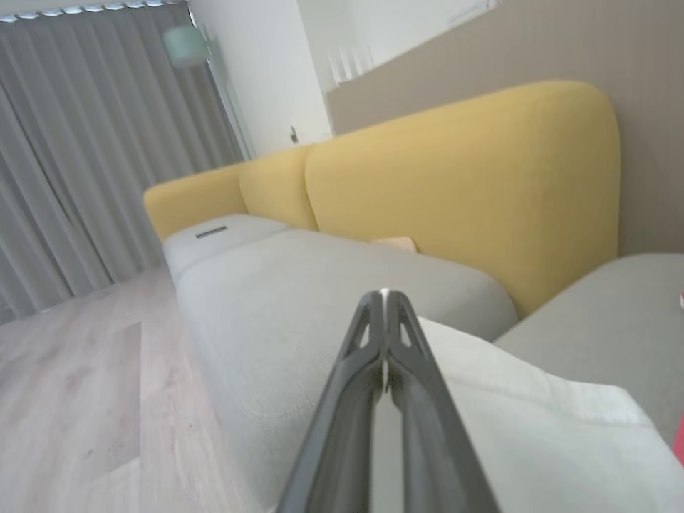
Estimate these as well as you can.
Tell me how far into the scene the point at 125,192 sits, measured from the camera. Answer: 320.9 centimeters.
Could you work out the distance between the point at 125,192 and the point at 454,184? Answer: 325.4 centimeters.
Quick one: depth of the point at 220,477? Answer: 83.0 centimeters.
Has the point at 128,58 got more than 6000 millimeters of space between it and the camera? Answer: No.
